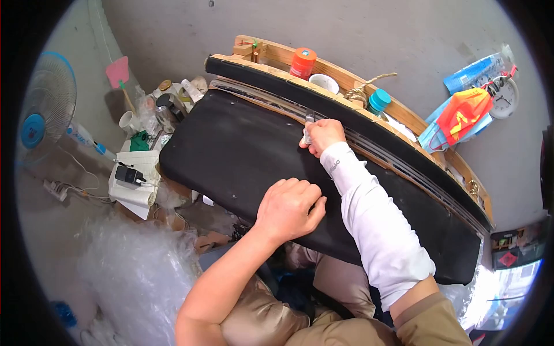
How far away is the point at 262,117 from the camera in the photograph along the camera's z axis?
0.37m

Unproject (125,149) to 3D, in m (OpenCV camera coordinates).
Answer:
(-0.677, -0.086, 0.510)

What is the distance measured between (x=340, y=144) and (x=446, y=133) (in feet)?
0.87

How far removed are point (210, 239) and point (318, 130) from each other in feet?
2.95

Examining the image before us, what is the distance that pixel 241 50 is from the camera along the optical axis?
313mm

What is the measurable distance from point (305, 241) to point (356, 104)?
29.6 centimetres

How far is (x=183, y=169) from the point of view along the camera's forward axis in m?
0.31

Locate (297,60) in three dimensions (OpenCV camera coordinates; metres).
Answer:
(0.027, -0.241, 0.333)

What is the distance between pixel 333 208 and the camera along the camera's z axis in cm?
31.8

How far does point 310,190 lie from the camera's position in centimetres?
26.8

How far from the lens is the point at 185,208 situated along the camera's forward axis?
884 mm

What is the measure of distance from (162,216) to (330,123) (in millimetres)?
1020

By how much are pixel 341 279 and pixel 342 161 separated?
0.40m

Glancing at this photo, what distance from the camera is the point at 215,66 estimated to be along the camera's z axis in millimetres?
317

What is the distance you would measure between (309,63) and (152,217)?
3.556ft

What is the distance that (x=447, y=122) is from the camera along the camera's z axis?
25.7 centimetres

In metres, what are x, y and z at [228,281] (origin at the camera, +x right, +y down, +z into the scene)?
(-0.082, 0.160, 0.208)

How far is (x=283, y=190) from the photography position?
0.884ft
